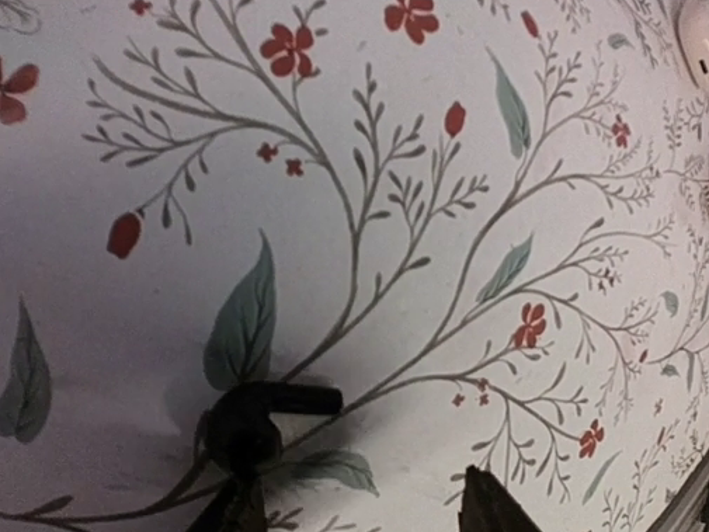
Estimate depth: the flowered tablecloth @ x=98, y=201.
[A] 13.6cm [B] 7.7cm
[B] 7.7cm
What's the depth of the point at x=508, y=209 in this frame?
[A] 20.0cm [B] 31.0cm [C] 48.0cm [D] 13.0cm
[D] 13.0cm
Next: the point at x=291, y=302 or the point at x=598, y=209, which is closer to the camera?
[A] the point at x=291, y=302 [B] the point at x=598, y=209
[A] the point at x=291, y=302
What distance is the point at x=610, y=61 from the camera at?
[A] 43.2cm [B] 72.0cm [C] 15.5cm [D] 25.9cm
[C] 15.5cm
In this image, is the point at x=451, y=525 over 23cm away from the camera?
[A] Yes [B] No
[B] No
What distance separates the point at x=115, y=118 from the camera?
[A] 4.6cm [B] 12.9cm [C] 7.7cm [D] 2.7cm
[C] 7.7cm
